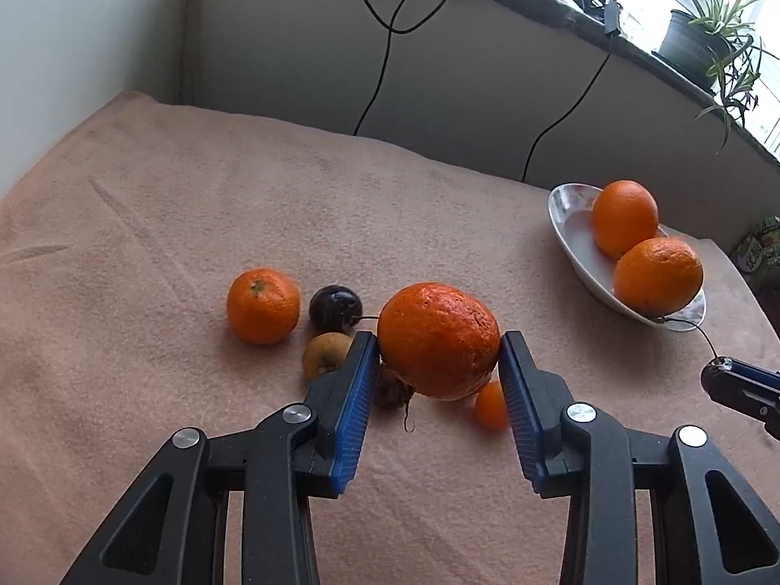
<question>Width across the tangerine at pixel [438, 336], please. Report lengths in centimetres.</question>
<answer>~3.7 centimetres</answer>
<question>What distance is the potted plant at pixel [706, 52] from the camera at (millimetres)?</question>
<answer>~477 millimetres</answer>
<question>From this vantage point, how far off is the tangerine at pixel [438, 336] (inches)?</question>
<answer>~4.0 inches</answer>
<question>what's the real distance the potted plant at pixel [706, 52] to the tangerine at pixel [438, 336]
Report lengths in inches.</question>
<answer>~27.4 inches</answer>
